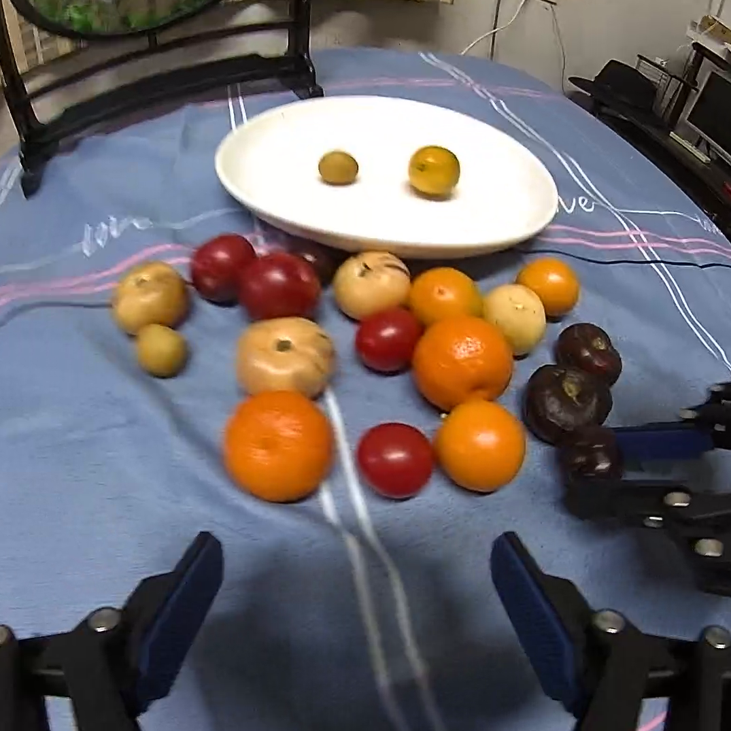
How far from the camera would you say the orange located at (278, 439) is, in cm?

16

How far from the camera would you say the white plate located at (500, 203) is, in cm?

28

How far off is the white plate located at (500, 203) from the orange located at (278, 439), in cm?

26

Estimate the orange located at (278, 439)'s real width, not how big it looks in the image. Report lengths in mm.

43

